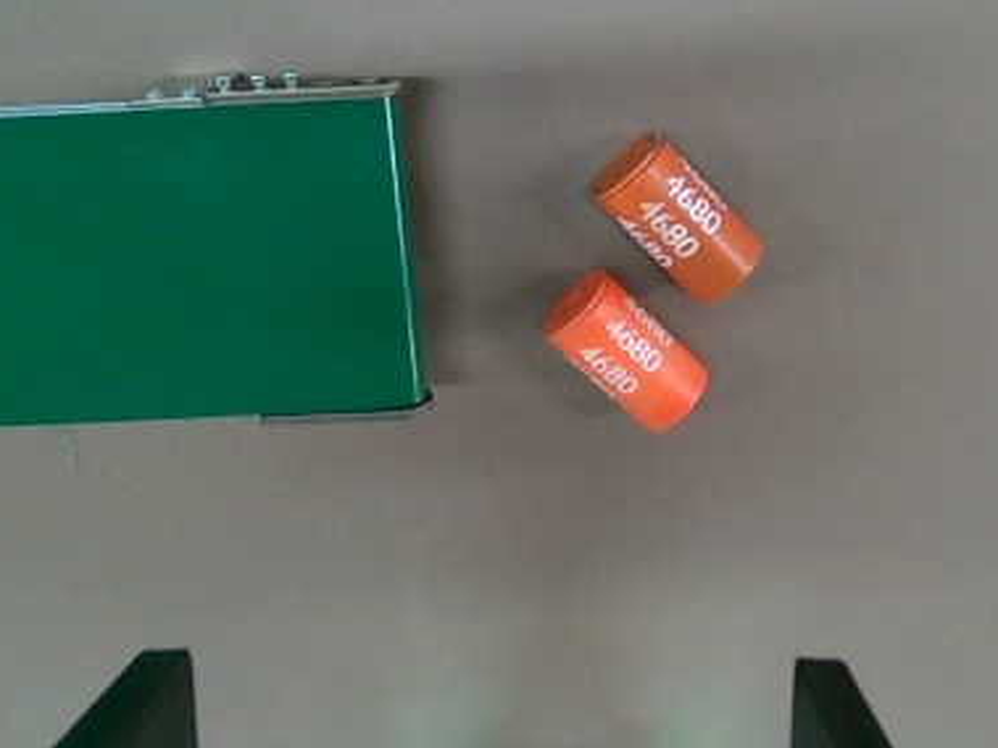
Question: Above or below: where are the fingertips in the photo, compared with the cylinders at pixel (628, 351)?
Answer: The fingertips appear below the cylinders at pixel (628, 351) in the photo.

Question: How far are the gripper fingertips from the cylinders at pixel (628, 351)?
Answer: Close to 35.9 centimetres.

